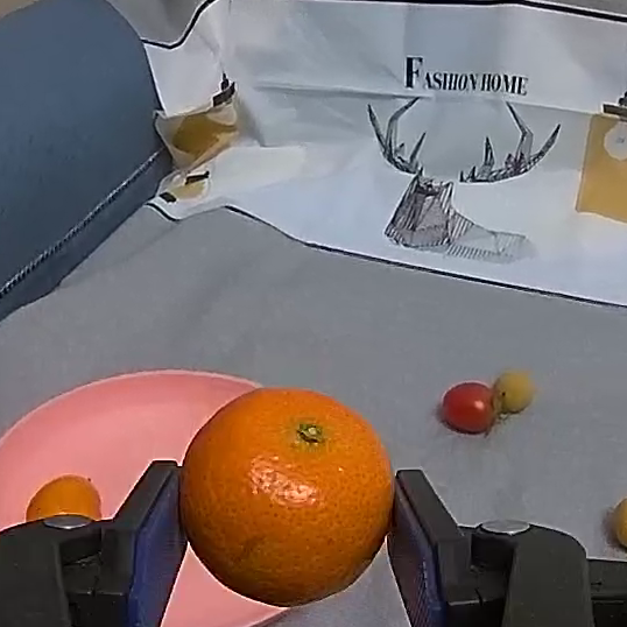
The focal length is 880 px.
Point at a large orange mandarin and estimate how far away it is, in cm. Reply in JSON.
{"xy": [284, 493], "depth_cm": 12.2}
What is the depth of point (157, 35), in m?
0.772
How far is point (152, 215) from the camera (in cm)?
73.6
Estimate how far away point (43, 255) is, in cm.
62.2
